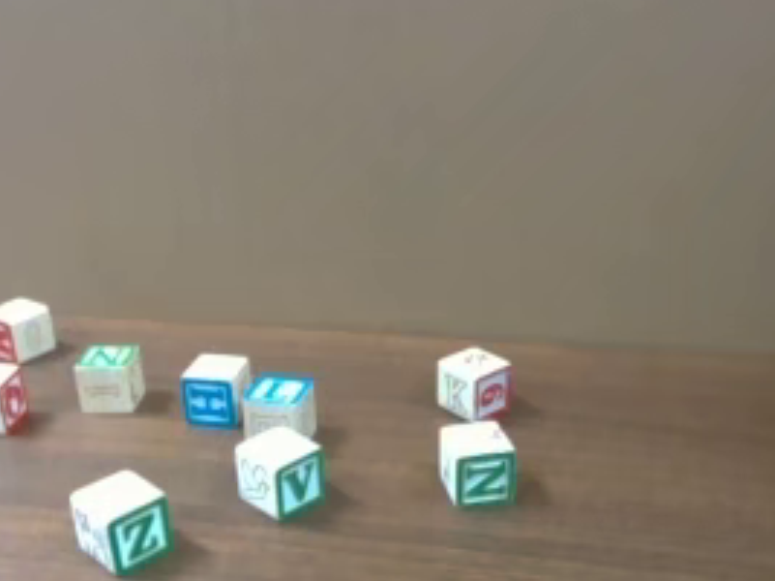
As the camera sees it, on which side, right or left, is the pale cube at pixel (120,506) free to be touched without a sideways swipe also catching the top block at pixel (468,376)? left
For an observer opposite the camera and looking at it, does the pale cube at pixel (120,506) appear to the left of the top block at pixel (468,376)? no
